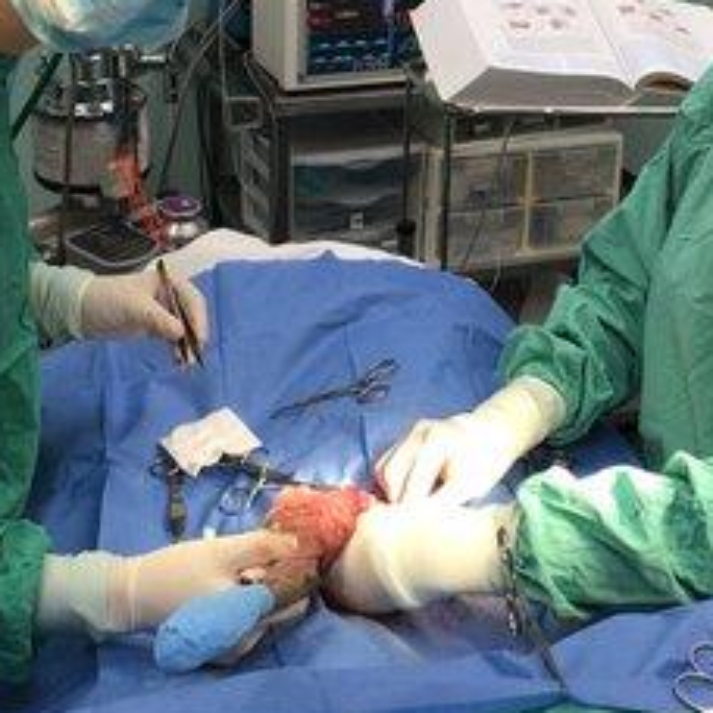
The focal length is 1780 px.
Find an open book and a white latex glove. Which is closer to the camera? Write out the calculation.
Open book: pixel (564, 42), depth ≈ 200.6 cm
White latex glove: pixel (164, 580), depth ≈ 124.9 cm
Compare the depths: 124.9 < 200.6
Closer: white latex glove
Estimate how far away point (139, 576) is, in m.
1.251
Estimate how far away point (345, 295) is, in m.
1.687
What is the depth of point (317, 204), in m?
2.364
